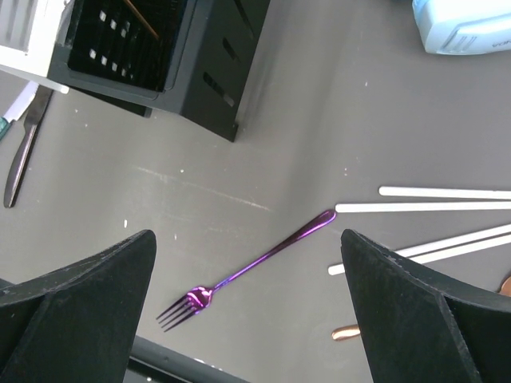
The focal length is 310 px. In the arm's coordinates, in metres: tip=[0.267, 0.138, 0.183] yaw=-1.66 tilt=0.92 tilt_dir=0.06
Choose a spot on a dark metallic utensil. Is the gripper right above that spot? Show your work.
Dark metallic utensil: pixel (37, 107)
Where the gripper would land: (282, 219)
Error right in the image ~ -0.287 m
Error up in the image ~ 0.128 m
Image right, in the arm's axes = (cos(yaw), sin(yaw)) = (cos(-1.66), sin(-1.66)) = (-0.089, -0.996)
Image up, in the arm's axes = (-sin(yaw), cos(yaw)) = (0.996, -0.089)
Move = error right * image right + error up * image up = -0.287 * (-0.089, -0.996) + 0.128 * (0.996, -0.089) = (0.153, 0.274) m
Target = tip + move = (0.267, 0.138) + (0.153, 0.274) = (0.420, 0.412) m
Distance to move = sqrt(0.153**2 + 0.274**2) = 0.314 m
Lined up (within 0.02 m)? 0.314 >= 0.02, so no
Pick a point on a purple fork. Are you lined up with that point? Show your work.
Purple fork: pixel (197, 298)
Where the gripper would land: (282, 219)
Error right in the image ~ -0.090 m
Error up in the image ~ -0.086 m
Image right, in the arm's axes = (cos(yaw), sin(yaw)) = (cos(-1.66), sin(-1.66)) = (-0.089, -0.996)
Image up, in the arm's axes = (-sin(yaw), cos(yaw)) = (0.996, -0.089)
Move = error right * image right + error up * image up = -0.090 * (-0.089, -0.996) + (-0.086) * (0.996, -0.089) = (-0.078, 0.097) m
Target = tip + move = (0.267, 0.138) + (-0.078, 0.097) = (0.189, 0.235) m
Distance to move = sqrt((-0.078)**2 + 0.097**2) = 0.124 m
Lined up (within 0.02 m)? 0.124 >= 0.02, so no
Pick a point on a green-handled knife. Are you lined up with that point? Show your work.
Green-handled knife: pixel (13, 115)
Where the gripper would land: (282, 219)
Error right in the image ~ -0.323 m
Error up in the image ~ 0.120 m
Image right, in the arm's axes = (cos(yaw), sin(yaw)) = (cos(-1.66), sin(-1.66)) = (-0.089, -0.996)
Image up, in the arm's axes = (-sin(yaw), cos(yaw)) = (0.996, -0.089)
Move = error right * image right + error up * image up = -0.323 * (-0.089, -0.996) + 0.120 * (0.996, -0.089) = (0.148, 0.311) m
Target = tip + move = (0.267, 0.138) + (0.148, 0.311) = (0.415, 0.449) m
Distance to move = sqrt(0.148**2 + 0.311**2) = 0.344 m
Lined up (within 0.02 m)? 0.344 >= 0.02, so no
